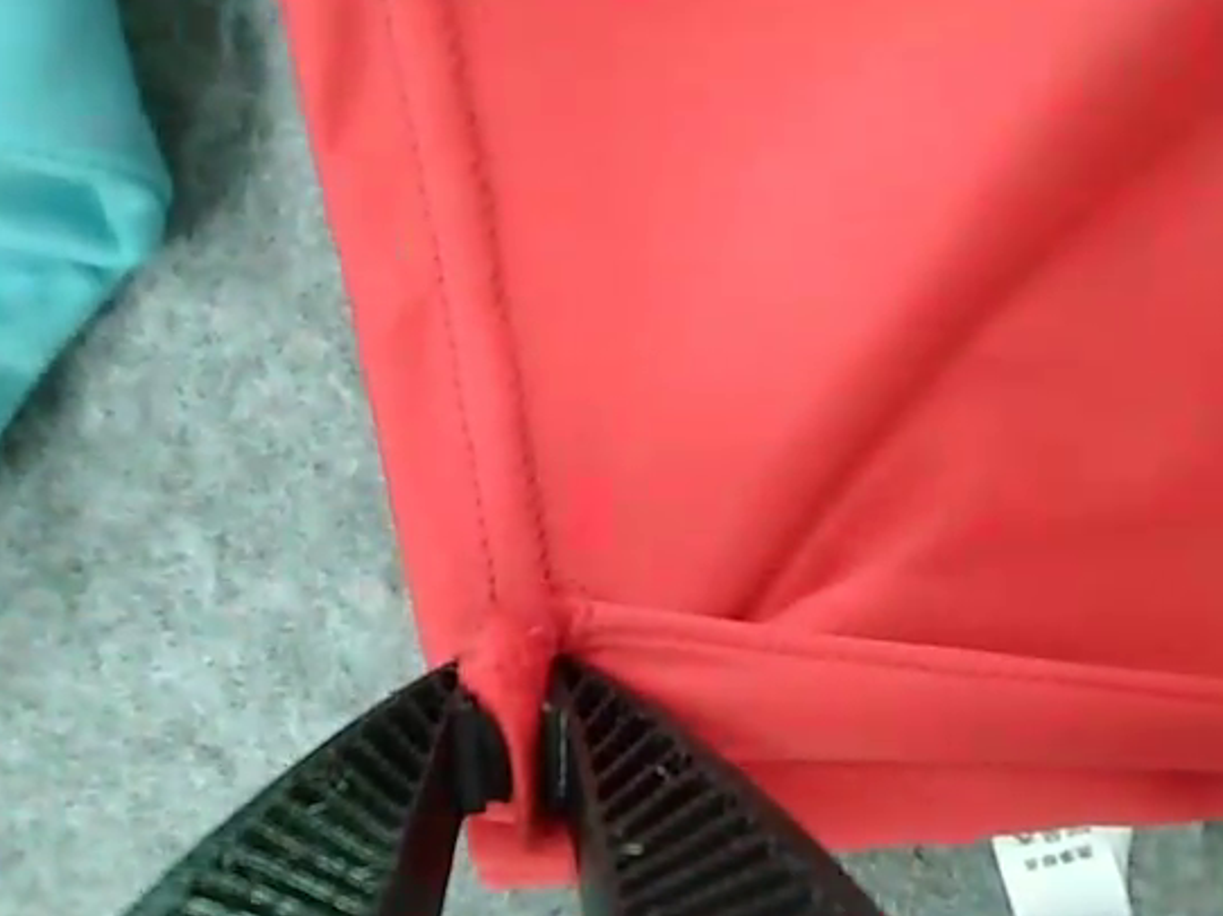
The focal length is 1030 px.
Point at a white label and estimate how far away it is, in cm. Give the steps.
Position in the image: (1063, 865)
Endpoints: (1005, 886), (1126, 873)
Size in the image = √((1126 − 1005)² + (886 − 873)²) = 122 px
Real size ≈ 1.5 cm
Distance = focal length × real size / size in the image = 1030 × 1.5 / 122 = 12.7 cm
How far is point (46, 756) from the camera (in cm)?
14.5
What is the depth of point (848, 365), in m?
0.121
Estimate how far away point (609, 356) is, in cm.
12.5
